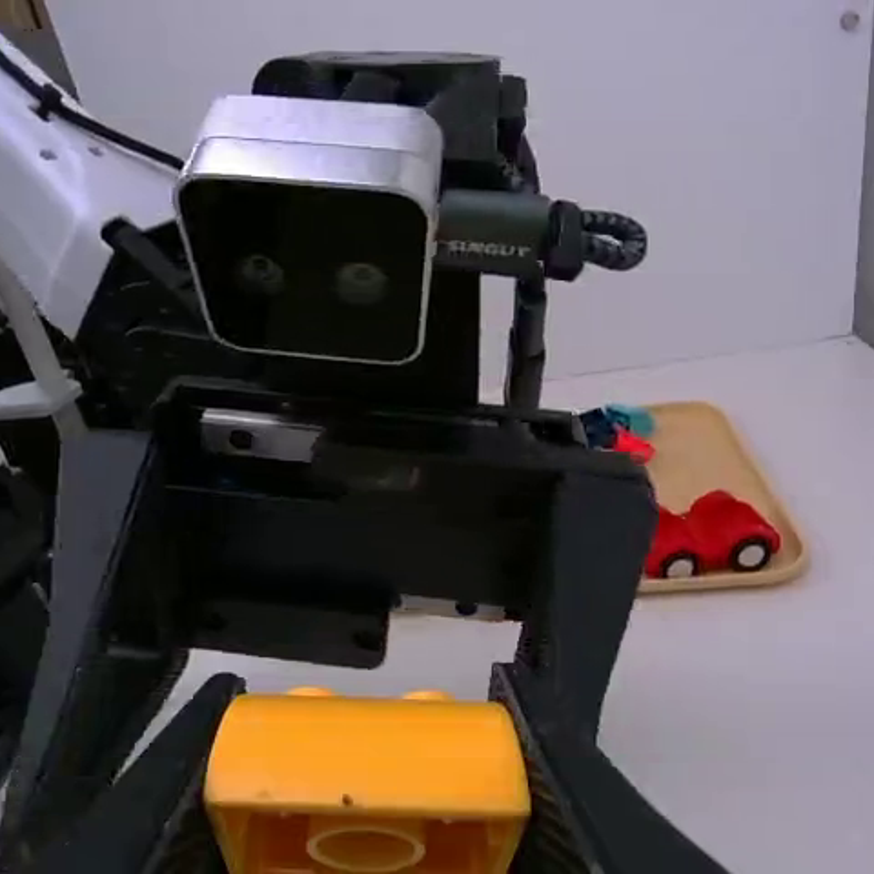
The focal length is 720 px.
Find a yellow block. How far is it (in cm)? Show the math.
Pixel: (325, 783)
Opposite edges: (206, 781), (525, 781)
Size in pixels = 525 - 206 = 319 px
True size ≈ 3.1 cm
Distance from the camera = focal length · true size / size in pixels = 720 · 3.1 / 319 = 7.0 cm
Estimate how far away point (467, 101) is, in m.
0.125
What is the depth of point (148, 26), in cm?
71.8
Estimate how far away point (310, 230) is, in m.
0.117
